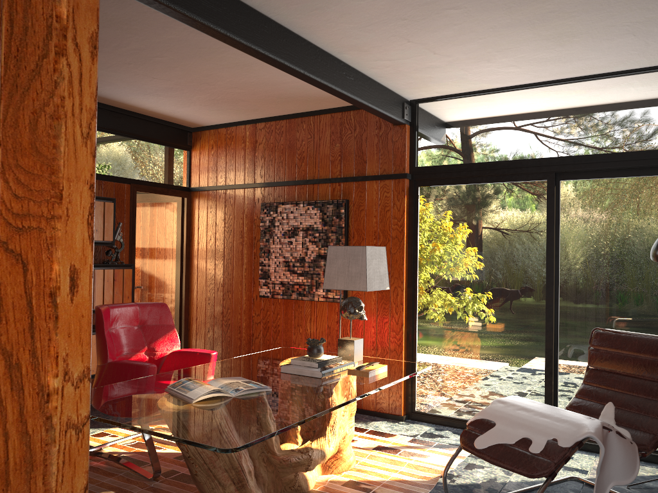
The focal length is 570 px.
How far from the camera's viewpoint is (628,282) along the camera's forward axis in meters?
3.82

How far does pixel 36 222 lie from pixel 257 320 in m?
4.55

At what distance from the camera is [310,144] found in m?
5.04

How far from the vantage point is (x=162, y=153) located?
5.51 meters

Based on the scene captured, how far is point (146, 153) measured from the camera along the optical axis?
5.35m

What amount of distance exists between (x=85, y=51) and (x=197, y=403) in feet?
6.38

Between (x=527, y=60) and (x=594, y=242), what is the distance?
1.33 meters

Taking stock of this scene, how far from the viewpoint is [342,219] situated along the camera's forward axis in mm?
4774

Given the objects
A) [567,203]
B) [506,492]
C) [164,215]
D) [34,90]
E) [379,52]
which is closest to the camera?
[34,90]

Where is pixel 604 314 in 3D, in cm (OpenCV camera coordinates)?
(189, 47, 389)

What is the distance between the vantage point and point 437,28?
10.4 feet

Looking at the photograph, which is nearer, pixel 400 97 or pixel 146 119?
pixel 400 97

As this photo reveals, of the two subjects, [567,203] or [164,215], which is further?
[164,215]

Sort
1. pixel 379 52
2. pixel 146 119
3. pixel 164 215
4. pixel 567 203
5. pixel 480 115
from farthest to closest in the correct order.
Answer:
pixel 164 215 > pixel 146 119 > pixel 480 115 > pixel 567 203 > pixel 379 52

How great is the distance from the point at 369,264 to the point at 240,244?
2256 mm

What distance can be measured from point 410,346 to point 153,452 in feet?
7.03

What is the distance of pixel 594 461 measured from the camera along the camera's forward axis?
3695mm

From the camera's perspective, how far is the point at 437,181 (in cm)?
449

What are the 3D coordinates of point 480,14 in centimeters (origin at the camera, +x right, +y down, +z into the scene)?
(79, -121, 297)

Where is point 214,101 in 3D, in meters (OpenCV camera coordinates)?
(-0.96, -1.21, 4.77)

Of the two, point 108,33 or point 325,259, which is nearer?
point 108,33

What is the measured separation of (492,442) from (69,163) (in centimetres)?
250

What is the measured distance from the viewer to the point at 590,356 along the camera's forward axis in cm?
348
